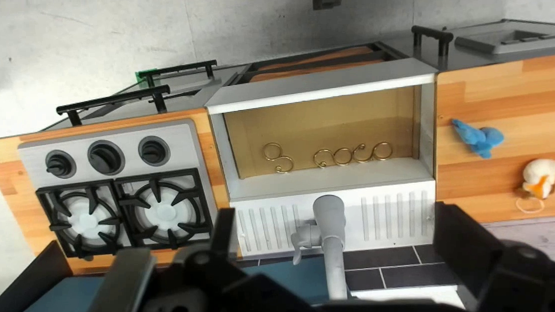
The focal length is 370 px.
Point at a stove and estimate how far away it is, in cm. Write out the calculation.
Location: (108, 164)
Opposite edges: (41, 204), (209, 179)
Size in the image = √((209 - 41)² + (204 - 179)²) = 170 px
Physical size ≈ 29.1 cm
Depth = focal length · physical size / size in the image = 370 · 29.1 / 170 = 63.3 cm
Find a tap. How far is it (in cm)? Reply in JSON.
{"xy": [330, 225], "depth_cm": 59.5}
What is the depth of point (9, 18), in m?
1.12
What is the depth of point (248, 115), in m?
0.65
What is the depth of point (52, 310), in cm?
60.0
